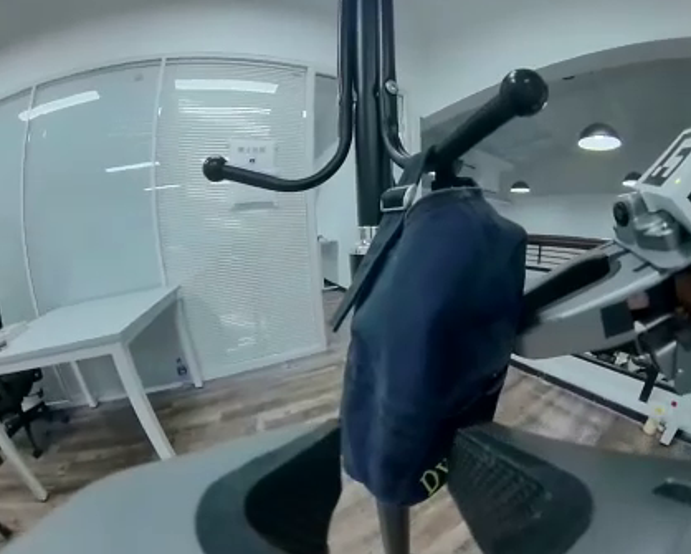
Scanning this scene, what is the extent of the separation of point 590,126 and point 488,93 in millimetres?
1372

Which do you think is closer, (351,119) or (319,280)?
(351,119)

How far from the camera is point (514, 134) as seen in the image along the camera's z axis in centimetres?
307.4

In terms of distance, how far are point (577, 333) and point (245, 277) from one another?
6.505 feet

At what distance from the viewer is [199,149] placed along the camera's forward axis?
1.598 m

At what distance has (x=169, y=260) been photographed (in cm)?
165.3

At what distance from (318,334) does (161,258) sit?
53.64 inches

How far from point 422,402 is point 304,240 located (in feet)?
6.476

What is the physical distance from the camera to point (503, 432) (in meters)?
0.064

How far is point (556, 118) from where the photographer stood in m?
2.281

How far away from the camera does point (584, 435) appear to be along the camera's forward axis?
0.716 metres

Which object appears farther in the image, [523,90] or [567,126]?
[567,126]

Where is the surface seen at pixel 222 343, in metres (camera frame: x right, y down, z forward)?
(-0.981, 0.503, 1.880)

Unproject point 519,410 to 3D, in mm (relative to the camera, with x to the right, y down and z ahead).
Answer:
(904, 713, 1006)

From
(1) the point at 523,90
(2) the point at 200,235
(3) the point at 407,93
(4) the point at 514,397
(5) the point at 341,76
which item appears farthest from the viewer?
(3) the point at 407,93

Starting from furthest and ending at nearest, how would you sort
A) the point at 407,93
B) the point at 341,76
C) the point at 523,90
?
1. the point at 407,93
2. the point at 341,76
3. the point at 523,90

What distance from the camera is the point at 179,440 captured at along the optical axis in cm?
121.1

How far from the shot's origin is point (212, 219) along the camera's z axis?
1722mm

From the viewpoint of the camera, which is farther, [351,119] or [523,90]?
[351,119]

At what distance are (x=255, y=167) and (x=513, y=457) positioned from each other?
80.59 inches

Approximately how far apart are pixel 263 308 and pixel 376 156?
1935 mm

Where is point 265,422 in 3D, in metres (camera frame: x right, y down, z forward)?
(-0.516, 0.875, 1.383)

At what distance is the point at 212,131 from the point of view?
160.8cm
